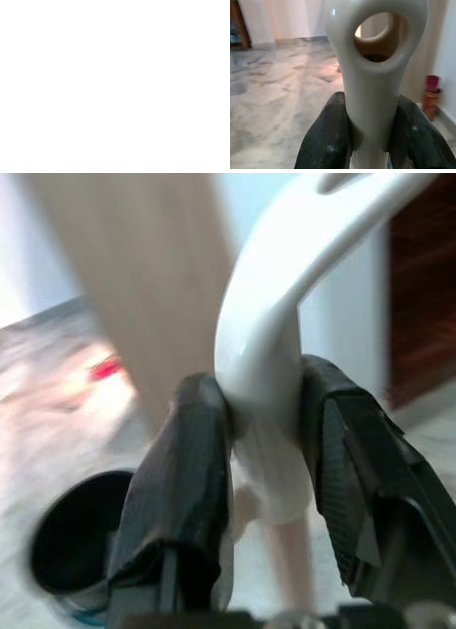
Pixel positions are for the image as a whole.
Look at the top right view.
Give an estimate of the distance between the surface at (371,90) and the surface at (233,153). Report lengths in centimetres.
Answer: My estimate is 122 centimetres.
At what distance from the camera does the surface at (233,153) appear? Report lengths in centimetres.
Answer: Approximately 104 centimetres.
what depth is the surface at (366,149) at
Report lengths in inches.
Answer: It's roughly 3 inches from the lens.
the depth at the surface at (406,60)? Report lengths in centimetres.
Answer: The camera is 7 centimetres from the surface at (406,60).
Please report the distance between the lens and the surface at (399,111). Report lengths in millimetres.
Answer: Maybe 73 millimetres.
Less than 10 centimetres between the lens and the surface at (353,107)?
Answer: yes
